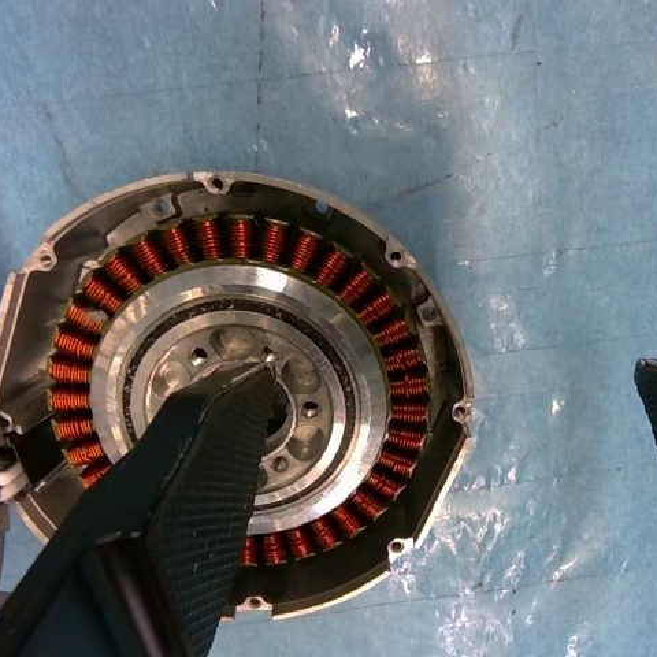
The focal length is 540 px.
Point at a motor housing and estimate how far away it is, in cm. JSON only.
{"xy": [438, 388], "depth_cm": 11.9}
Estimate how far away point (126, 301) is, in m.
0.103
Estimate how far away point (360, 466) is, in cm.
11.6
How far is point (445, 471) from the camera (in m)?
0.117
